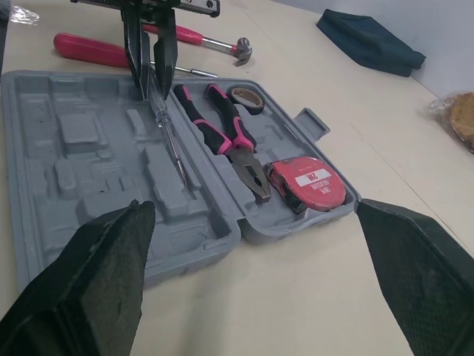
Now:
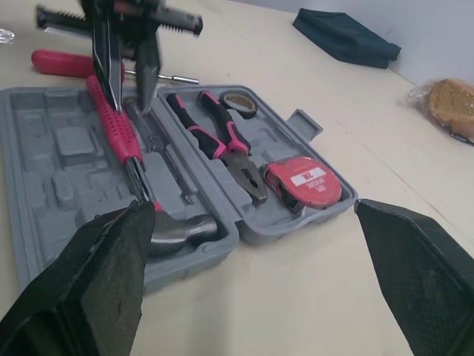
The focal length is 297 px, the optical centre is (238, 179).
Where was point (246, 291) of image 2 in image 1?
[245, 291]
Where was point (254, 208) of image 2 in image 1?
[257, 206]
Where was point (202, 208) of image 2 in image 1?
[205, 204]
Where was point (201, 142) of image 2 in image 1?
[207, 136]
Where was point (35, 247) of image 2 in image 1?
[35, 236]
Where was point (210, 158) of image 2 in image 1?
[215, 153]
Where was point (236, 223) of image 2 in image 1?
[238, 221]
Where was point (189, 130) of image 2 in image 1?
[195, 123]
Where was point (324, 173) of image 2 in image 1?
[328, 174]
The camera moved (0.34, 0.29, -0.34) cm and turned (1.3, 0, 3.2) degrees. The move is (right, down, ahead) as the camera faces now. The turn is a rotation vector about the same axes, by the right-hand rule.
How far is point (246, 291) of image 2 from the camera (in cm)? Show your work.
Same point in image 1: (245, 291)
Lens distortion: small
Without the rotation = (245, 291) rotated by (-1.3, 0, -3.2) degrees = (252, 298)
Parallax in y = 298 − 291 = 7 px, too small to triangulate
Depth ≈ 19.7 cm
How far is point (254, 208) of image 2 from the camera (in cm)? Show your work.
Same point in image 1: (257, 206)
Lens distortion: small
Without the rotation = (257, 206) rotated by (-1.3, 0, -3.2) degrees = (259, 212)
Parallax in x = 259 − 254 = 5 px, too small to triangulate
Depth ≈ 23.7 cm
